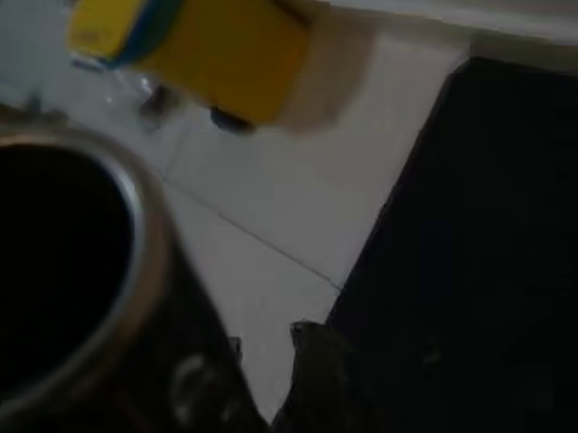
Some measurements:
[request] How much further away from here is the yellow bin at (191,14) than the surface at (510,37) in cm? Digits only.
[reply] 24.9
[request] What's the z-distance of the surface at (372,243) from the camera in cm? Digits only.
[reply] 92.0
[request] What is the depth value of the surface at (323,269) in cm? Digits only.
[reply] 101.4
